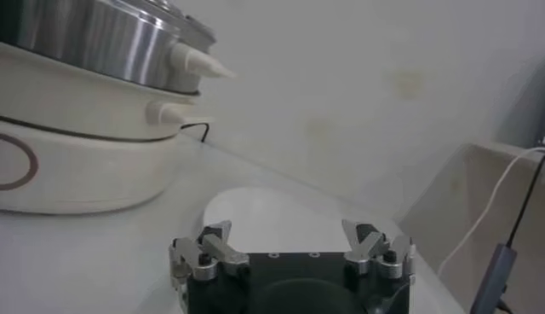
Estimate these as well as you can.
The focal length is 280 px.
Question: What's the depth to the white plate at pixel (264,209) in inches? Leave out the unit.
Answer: 17.3

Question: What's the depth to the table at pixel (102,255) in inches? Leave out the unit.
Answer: 10.0

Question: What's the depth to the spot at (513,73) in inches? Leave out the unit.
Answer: 26.0

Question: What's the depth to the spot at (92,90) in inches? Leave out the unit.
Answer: 9.2

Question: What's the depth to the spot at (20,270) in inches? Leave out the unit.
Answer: 8.3

